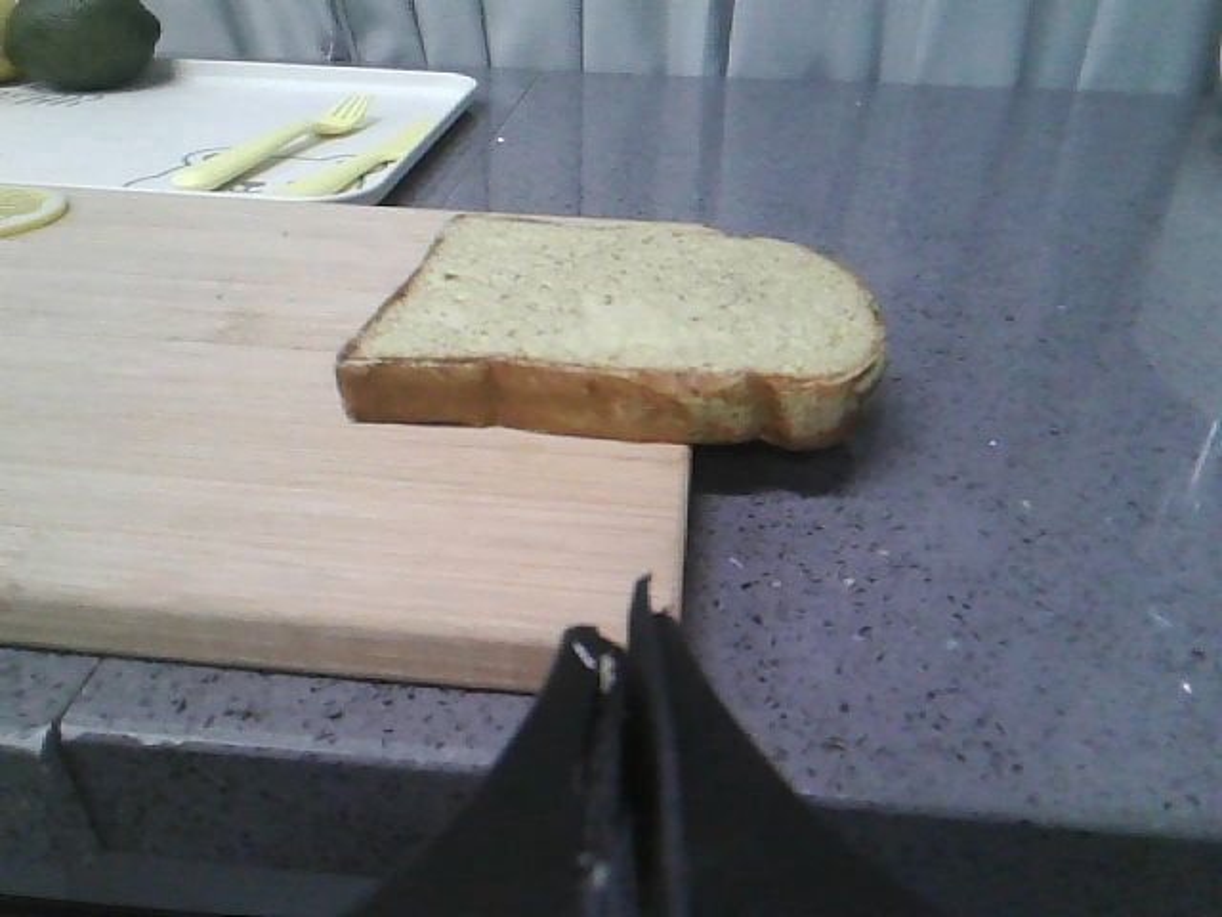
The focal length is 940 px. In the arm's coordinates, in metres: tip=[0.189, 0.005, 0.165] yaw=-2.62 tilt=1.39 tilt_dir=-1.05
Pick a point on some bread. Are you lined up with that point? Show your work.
Bread: pixel (611, 325)
Going straight down, the gripper lands: below the image
Offset right in the image ≈ -0.002 m
Offset up in the image ≈ 0.159 m
Image right, in the arm's axes = (cos(yaw), sin(yaw)) = (cos(-2.62), sin(-2.62)) = (-0.867, -0.498)
Image up, in the arm's axes = (-sin(yaw), cos(yaw)) = (0.498, -0.867)
Move = offset right × image right + offset up × image up = -0.002 × (-0.867, -0.498) + 0.159 × (0.498, -0.867) = (0.081, -0.137) m
Target = tip + move = (0.189, 0.005) + (0.081, -0.137) = (0.270, -0.132) m
Length of the move = √(0.081² + (-0.137)²) = 0.159 m
Lined up (within 0.02 m)? 0.159 ≥ 0.02, so no
